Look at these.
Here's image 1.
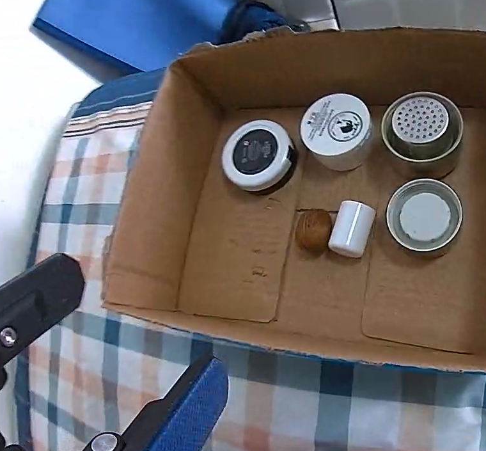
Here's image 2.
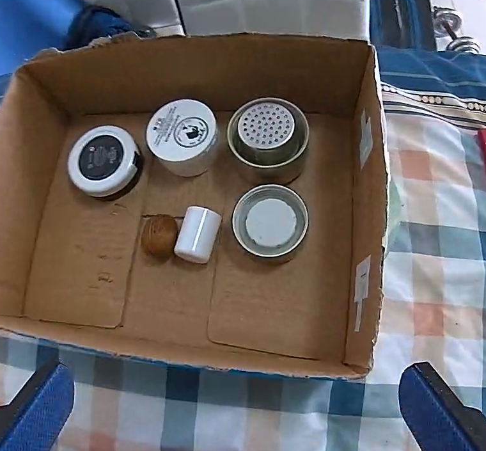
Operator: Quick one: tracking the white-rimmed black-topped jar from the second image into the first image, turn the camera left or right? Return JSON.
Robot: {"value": "right"}
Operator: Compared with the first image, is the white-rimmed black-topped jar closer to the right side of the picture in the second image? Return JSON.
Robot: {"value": "no"}
